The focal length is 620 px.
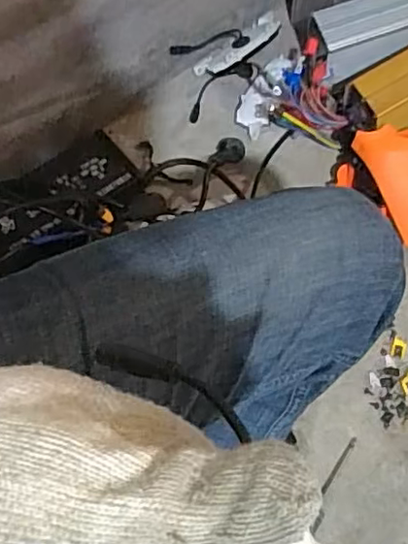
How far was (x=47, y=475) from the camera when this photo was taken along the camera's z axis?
0.474 ft

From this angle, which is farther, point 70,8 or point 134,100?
point 134,100

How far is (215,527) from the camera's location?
14.4 cm

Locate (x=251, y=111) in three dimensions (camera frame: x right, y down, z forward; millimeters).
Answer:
(75, -247, 971)

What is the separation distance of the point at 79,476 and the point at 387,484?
70.4cm

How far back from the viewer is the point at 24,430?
0.15 meters

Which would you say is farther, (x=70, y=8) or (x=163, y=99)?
(x=163, y=99)

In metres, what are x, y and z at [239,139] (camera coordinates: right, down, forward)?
(0.055, -0.198, 0.944)

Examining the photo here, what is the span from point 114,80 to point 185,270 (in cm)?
62.2

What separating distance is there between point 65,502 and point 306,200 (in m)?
0.31

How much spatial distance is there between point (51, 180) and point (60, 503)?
76.4 centimetres

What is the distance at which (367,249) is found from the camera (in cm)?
40.0

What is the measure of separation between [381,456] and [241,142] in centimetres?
48.7

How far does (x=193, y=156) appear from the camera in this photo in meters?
0.94

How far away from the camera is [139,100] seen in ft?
3.23

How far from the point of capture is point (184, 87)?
0.99 m

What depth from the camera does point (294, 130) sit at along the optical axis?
93.6 centimetres

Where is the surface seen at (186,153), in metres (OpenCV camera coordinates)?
(-0.025, -0.178, 0.962)

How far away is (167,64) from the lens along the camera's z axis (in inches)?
38.06

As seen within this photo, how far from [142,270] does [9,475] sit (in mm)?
238
